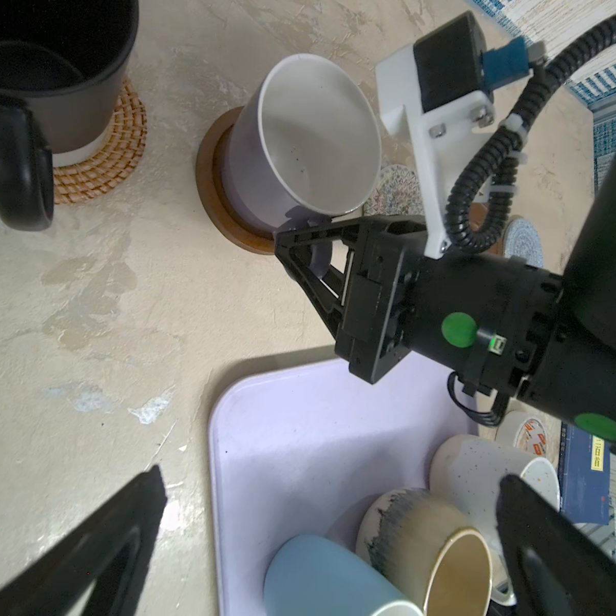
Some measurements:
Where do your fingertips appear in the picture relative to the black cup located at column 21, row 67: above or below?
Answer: below
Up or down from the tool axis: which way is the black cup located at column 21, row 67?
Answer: up
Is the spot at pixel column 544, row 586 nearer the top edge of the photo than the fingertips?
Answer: no
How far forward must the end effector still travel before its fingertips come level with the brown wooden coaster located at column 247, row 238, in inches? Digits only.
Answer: 7.6
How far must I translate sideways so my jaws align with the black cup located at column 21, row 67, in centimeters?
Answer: left 17.2
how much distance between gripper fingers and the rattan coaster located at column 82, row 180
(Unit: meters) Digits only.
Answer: 0.224
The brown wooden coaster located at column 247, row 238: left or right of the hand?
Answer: left
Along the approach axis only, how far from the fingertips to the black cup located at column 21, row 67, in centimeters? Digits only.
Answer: 17.1
